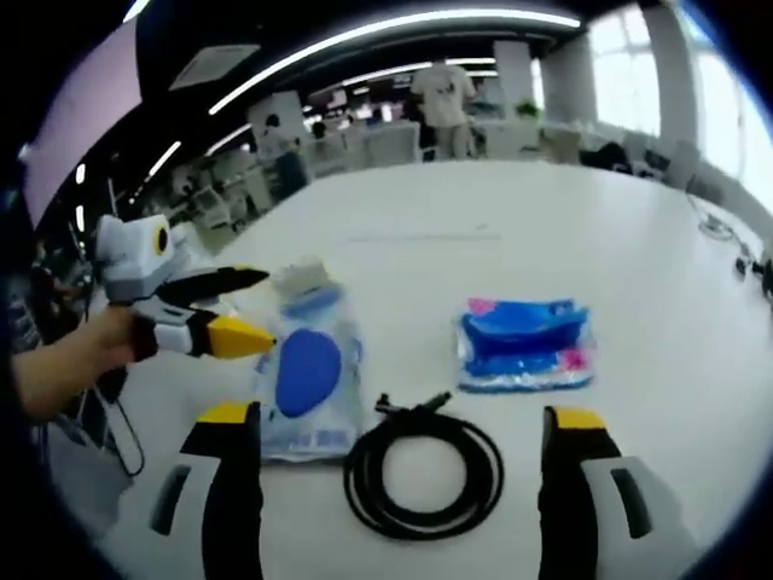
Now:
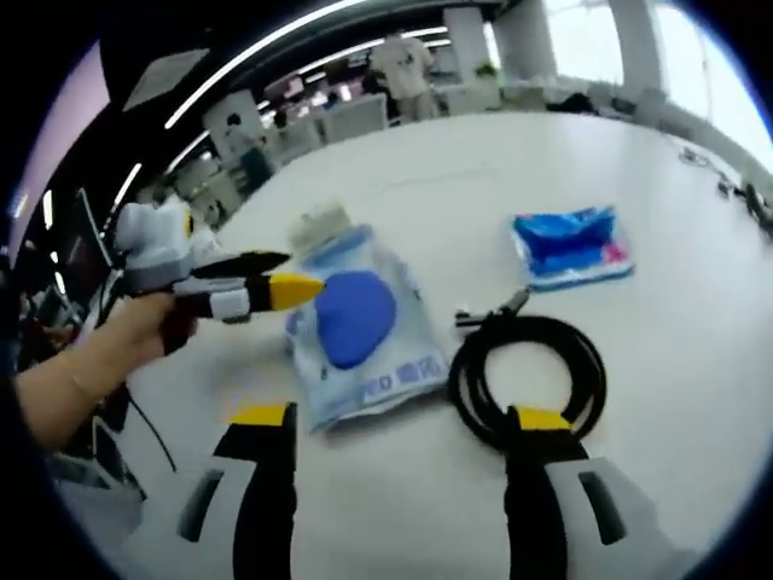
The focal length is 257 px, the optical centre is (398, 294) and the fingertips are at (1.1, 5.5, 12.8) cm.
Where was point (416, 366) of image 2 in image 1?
[331, 435]
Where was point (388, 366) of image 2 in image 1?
[313, 427]
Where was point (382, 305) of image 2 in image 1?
[328, 371]
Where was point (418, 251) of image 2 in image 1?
[381, 324]
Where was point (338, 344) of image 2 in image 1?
[285, 395]
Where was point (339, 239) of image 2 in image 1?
[317, 294]
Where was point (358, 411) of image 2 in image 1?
[282, 454]
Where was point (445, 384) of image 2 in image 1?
[344, 458]
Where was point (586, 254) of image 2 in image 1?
[539, 358]
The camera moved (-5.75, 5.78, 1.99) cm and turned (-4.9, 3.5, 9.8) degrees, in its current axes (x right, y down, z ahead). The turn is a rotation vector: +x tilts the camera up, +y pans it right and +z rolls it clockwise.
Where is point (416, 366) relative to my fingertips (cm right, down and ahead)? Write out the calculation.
Match in image 1: (331, 435)
Lens distortion: too large to triangulate
Depth ≈ 16.5 cm
Right of the camera ≈ 1.2 cm
Down from the camera ≈ 4.8 cm
From the fingertips = (right, down, depth) - fingertips = (1.2, 4.8, 16.5) - (1.1, 5.5, 12.8) = (0.1, -0.7, 3.7) cm
Would closing now pinch that exact spot? no
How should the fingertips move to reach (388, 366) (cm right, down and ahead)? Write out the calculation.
Match in image 1: (313, 427)
Lens distortion: too large to triangulate
Depth ≈ 17.7 cm
Right of the camera = (x - centre x) × depth / focal length = (388 - 398) × 17.7 / 257 = -0.7 cm
Down from the camera = (y - centre y) × depth / focal length = (366 - 294) × 17.7 / 257 = 5.0 cm
From the fingertips = (right, down, depth) - fingertips = (-0.7, 5.0, 17.7) - (1.1, 5.5, 12.8) = (-1.8, -0.5, 4.9) cm
Would closing now pinch that exact spot? no
